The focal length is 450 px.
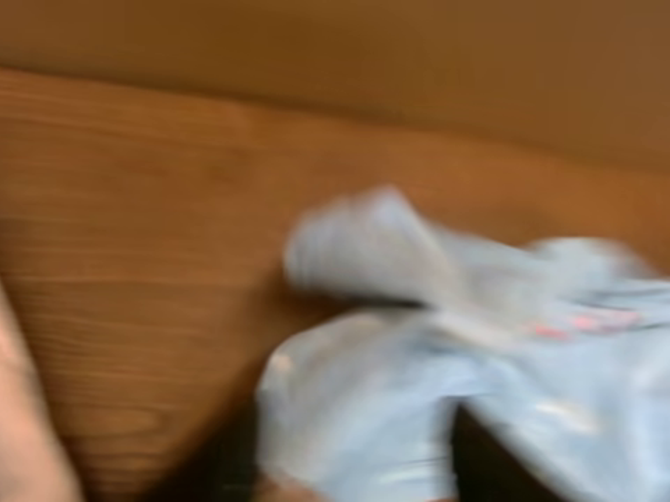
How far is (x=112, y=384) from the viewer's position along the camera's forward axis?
0.989ft

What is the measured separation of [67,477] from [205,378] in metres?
0.091

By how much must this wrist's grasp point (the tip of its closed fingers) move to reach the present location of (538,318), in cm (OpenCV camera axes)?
(14.0, 1.4, 21.8)

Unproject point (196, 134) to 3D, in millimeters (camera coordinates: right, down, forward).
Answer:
(-113, -95, 376)

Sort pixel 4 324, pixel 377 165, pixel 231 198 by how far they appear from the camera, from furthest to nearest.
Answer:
1. pixel 377 165
2. pixel 231 198
3. pixel 4 324

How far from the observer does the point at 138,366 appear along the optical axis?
30.8cm

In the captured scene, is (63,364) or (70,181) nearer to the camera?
(63,364)

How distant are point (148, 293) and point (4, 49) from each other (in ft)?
0.773

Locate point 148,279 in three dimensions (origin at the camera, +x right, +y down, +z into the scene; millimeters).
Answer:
(-132, 20, 329)

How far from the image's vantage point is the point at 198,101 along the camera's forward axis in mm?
388

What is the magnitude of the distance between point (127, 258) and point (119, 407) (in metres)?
0.103

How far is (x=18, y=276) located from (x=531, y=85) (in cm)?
40.0

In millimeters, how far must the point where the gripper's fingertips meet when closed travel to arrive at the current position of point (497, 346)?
229

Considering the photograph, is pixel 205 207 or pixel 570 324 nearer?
pixel 570 324

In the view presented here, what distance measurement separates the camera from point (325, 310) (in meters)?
0.335

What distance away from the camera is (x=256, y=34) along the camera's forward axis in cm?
33.1

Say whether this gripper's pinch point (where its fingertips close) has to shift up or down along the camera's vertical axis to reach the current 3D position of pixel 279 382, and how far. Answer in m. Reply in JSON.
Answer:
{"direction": "down", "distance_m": 0.051}

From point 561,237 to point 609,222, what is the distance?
0.053 meters

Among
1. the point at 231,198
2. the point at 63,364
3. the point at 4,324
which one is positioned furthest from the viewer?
the point at 231,198

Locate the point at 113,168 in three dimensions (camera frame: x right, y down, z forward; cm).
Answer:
(-17.0, -6.4, 35.7)

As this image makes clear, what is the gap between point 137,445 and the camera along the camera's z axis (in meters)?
0.290

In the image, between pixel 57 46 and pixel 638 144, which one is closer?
pixel 57 46

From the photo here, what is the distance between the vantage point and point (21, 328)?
0.308 meters

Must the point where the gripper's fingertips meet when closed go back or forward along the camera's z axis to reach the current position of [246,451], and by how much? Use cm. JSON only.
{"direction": "back", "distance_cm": 2.4}

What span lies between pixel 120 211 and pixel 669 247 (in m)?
0.464

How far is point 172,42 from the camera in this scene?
34.8 cm

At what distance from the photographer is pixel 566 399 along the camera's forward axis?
298 millimetres
